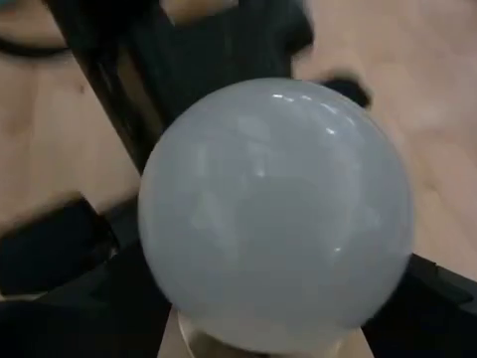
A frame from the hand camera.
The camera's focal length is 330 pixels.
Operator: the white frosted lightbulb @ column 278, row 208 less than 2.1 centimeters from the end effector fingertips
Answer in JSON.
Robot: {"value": false}
